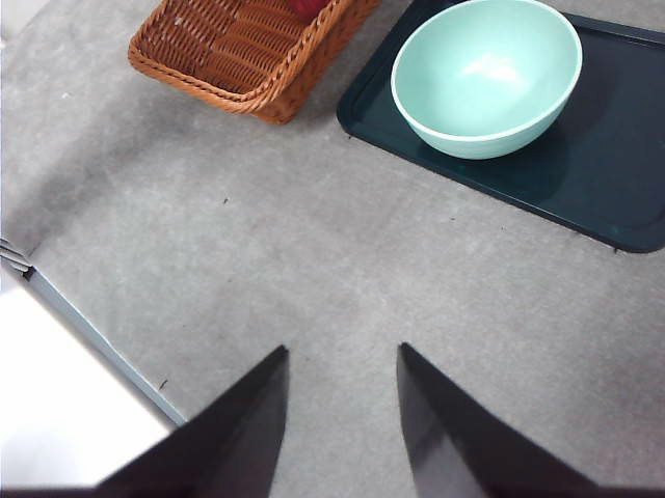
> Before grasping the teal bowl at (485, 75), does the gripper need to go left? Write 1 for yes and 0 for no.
0
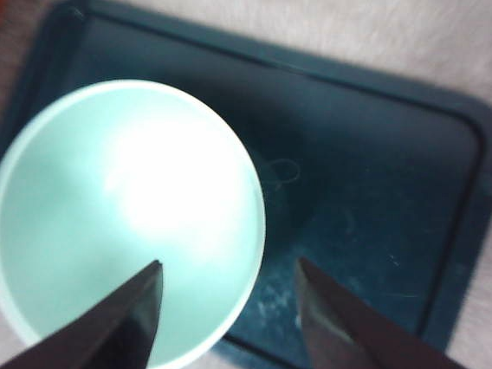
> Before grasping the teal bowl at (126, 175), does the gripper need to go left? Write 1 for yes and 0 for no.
1
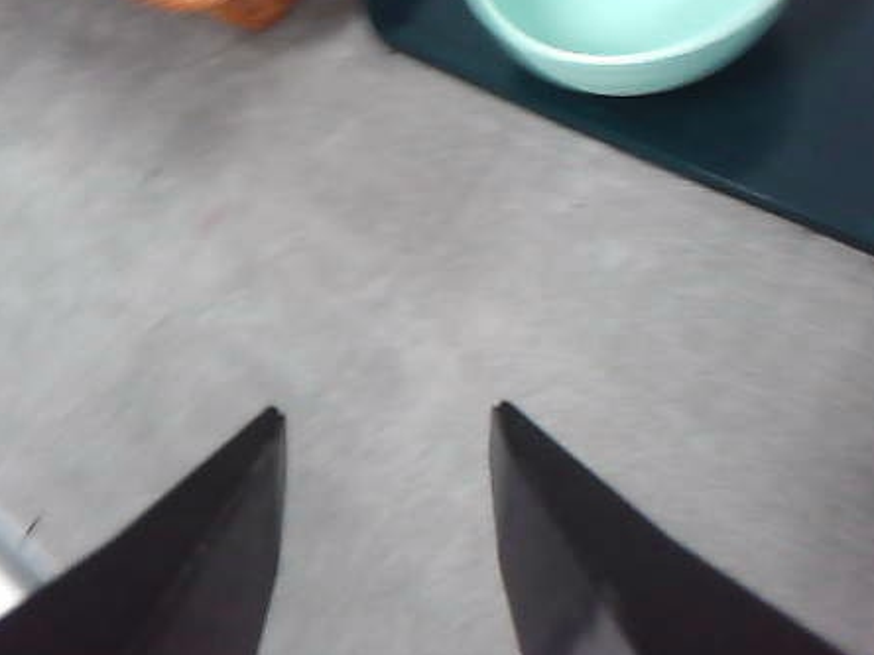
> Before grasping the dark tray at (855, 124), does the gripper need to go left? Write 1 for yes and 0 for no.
0
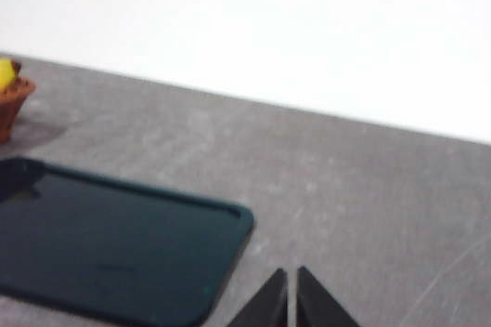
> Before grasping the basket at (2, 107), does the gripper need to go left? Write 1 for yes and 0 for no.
1
